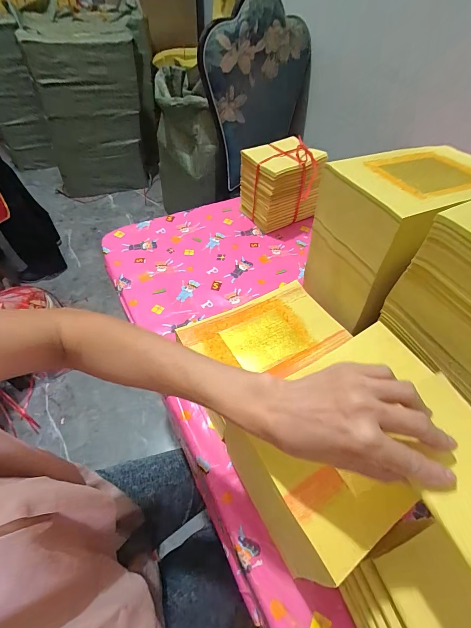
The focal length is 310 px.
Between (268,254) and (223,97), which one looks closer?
(268,254)

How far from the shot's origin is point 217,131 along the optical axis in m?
1.219

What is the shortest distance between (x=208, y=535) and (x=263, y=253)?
1.905 ft

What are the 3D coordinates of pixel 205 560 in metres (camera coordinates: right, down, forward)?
(-0.054, 0.442, 0.547)

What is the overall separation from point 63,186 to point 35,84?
21.69 inches

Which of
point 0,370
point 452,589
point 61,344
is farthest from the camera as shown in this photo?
point 452,589

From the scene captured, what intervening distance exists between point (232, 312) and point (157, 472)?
0.339 metres

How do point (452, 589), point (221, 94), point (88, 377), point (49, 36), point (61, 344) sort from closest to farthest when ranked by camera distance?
point (61, 344) < point (452, 589) < point (221, 94) < point (88, 377) < point (49, 36)

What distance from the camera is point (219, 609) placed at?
1.573 ft

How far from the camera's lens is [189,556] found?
1.808 feet

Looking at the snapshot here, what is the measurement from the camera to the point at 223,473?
418 millimetres

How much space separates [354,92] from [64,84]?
56.95 inches

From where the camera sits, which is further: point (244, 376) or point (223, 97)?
point (223, 97)

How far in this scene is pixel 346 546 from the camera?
0.244 meters

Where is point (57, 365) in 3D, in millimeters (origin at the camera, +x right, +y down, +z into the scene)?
(-172, 50, 301)

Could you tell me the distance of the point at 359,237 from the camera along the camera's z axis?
1.412 ft

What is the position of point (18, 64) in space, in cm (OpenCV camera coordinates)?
(-112.8, -129.3, 165.2)

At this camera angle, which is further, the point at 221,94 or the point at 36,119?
the point at 36,119

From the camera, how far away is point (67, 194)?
2141 mm

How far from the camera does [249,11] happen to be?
93.4 centimetres

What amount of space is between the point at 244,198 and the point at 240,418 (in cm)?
61.0

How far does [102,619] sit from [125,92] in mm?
2096

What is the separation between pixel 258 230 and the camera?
74.5cm
